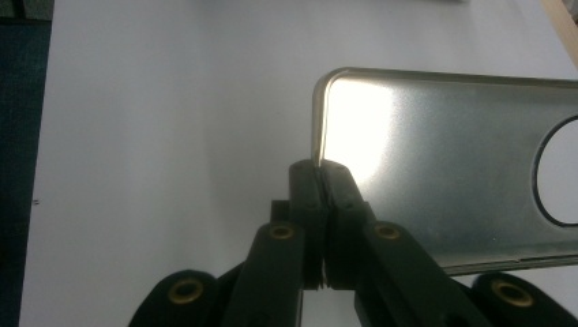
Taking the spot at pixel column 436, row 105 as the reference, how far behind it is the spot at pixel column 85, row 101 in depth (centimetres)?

7

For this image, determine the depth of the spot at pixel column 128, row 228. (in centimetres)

17

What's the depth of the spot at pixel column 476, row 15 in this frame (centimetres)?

32

